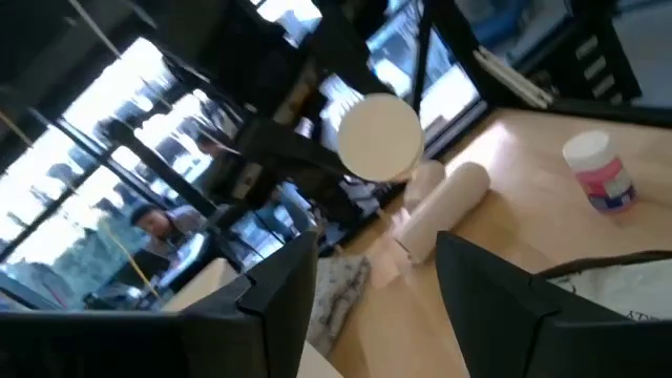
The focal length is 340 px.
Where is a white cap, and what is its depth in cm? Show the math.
Pixel: (589, 152)
Edge pixels: (581, 132), (595, 169)
Size in the image = √((595 - 581)² + (169 - 132)²) = 40 px
Physical size ≈ 3.8 cm
Distance = focal length · physical size / size in the image = 340 · 3.8 / 40 = 32.3 cm
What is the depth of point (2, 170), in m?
2.764
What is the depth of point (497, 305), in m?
0.070
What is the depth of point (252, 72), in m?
0.235
